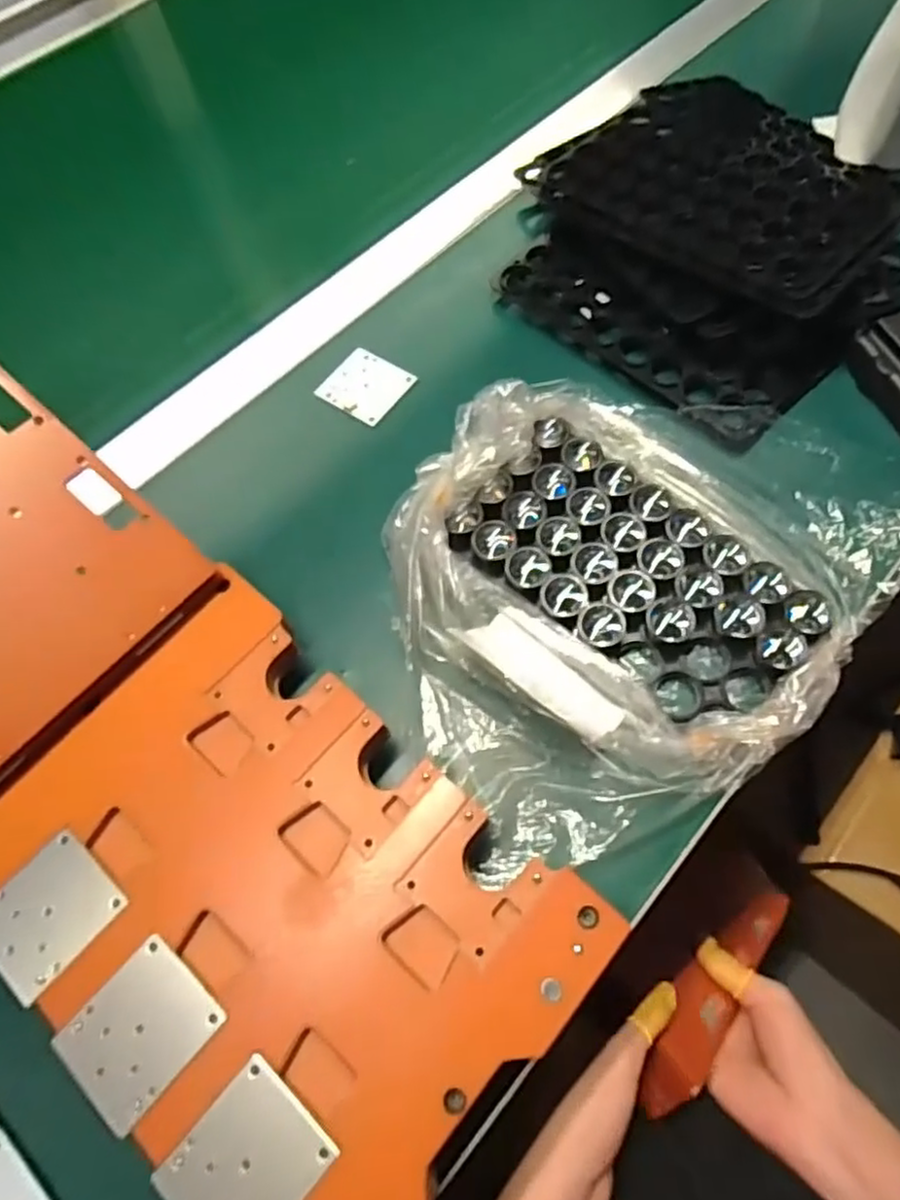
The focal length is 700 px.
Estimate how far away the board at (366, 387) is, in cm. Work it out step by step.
Opposite edges: (314, 393), (417, 379)
True size ≈ 6.4 cm
Size in pixels = sqrt((417 - 314)^2 + (393 - 379)^2) = 104 px
Distance from the camera = focal length * true size / size in pixels = 700 * 6.4 / 104 = 43.1 cm
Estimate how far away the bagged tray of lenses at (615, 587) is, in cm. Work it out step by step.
Opposite edges: (419, 467), (802, 730)
True size ≈ 22.8 cm
Size in pixels = sqrt((802 - 419)^2 + (730 - 467)^2) = 465 px
Distance from the camera = focal length * true size / size in pixels = 700 * 22.8 / 465 = 34.3 cm
